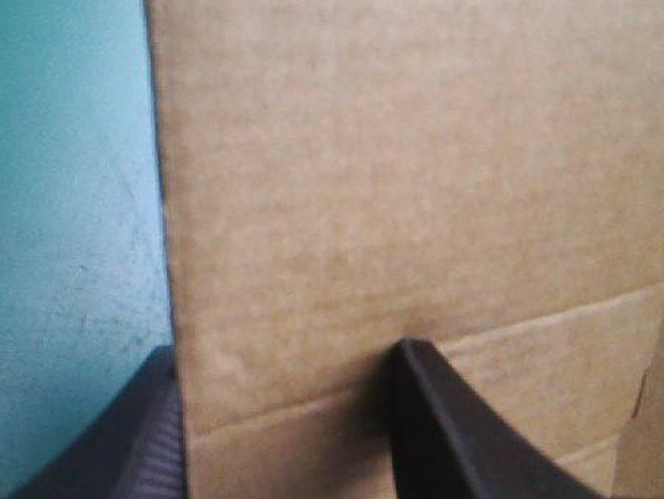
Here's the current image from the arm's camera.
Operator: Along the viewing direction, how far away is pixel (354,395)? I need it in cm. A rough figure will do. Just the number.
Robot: 12
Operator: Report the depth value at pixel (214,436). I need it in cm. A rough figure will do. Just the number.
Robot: 10
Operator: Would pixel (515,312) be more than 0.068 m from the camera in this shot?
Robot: Yes.
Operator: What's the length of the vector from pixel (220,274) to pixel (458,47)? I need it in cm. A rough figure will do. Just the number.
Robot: 4
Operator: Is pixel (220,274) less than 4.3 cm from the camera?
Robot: No.
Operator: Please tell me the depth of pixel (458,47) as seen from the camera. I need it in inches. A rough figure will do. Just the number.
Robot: 4
